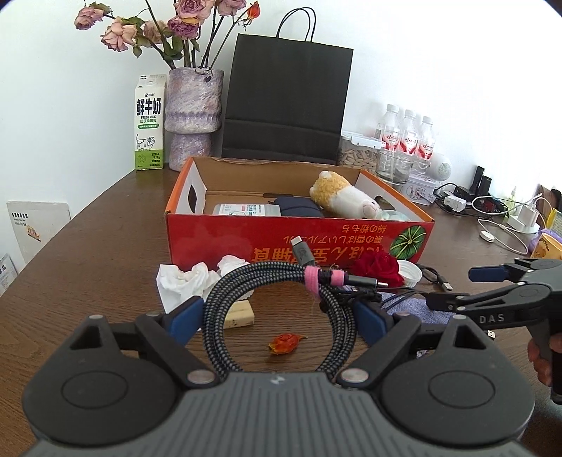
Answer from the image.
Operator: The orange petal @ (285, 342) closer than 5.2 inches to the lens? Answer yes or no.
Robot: no
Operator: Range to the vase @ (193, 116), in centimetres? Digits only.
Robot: 49.4
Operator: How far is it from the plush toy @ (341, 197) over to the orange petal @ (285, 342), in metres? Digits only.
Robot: 0.254
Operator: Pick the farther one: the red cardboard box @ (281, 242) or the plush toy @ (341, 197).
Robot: plush toy
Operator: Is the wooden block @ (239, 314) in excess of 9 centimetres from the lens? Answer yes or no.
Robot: yes
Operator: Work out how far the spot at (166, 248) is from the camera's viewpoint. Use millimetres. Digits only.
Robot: 307
